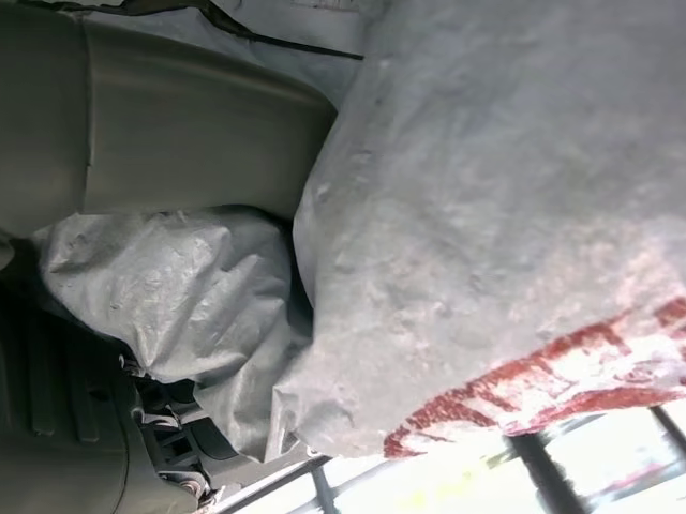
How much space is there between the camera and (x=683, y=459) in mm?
2220

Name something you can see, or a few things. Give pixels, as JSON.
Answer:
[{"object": "parcel", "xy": [509, 214]}]

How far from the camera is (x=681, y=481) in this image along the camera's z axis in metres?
2.197

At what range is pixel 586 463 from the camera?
2.395 meters

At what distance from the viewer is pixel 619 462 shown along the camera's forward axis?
233.1 centimetres
